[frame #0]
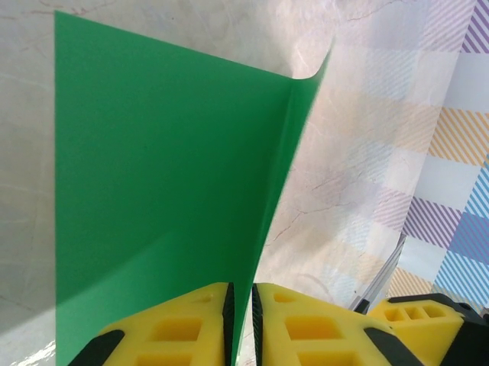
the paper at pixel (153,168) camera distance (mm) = 94
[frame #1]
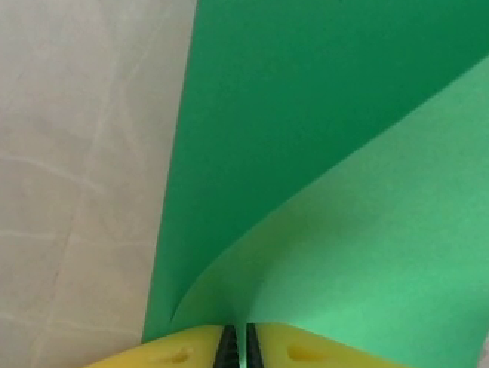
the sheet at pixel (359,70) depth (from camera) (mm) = 91
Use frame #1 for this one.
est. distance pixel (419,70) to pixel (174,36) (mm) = 48
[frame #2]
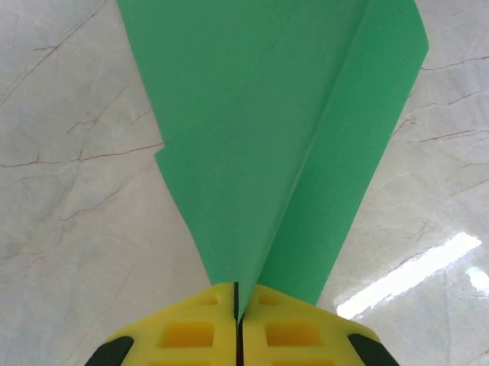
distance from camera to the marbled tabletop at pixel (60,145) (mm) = 109
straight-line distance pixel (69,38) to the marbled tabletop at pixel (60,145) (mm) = 37
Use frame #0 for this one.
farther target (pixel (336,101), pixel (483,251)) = pixel (483,251)
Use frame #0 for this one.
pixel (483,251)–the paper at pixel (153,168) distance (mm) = 649
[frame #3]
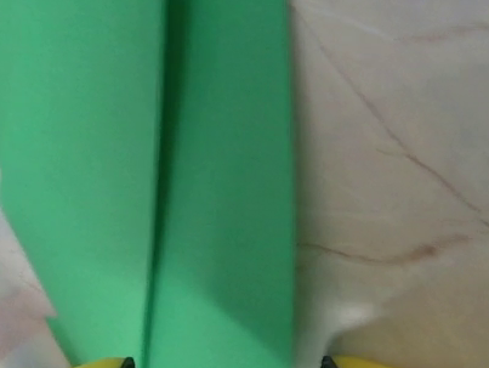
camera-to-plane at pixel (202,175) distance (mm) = 90
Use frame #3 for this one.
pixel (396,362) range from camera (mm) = 84
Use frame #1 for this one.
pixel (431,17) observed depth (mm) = 96
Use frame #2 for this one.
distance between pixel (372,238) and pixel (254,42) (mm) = 75
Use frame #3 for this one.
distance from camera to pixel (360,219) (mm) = 77
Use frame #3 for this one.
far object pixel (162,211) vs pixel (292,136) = pixel (162,211)
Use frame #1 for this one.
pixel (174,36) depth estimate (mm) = 71
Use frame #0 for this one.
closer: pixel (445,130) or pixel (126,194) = pixel (126,194)
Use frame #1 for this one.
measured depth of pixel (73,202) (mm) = 71
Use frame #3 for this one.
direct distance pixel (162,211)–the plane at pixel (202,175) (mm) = 15
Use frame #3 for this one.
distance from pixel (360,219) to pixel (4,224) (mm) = 123
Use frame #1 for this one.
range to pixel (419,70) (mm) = 99
